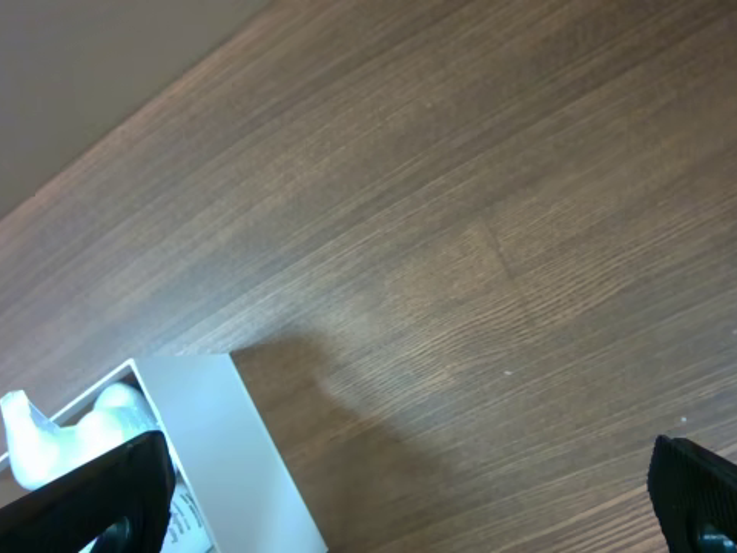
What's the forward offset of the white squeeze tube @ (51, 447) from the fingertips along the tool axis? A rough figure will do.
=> 0.14 meters
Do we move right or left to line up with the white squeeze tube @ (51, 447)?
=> left
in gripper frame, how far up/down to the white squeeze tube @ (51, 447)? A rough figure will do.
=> 0.13 meters down
